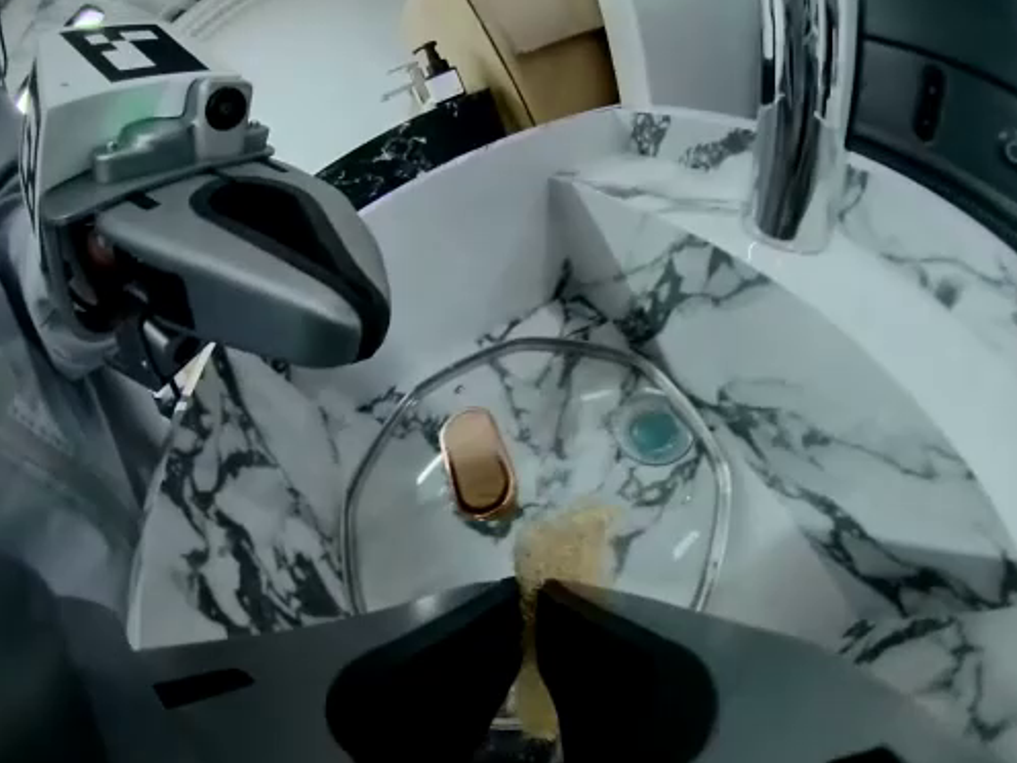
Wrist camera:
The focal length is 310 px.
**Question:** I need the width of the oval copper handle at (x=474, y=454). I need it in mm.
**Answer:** 34

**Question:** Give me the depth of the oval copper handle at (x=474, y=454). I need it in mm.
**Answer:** 172

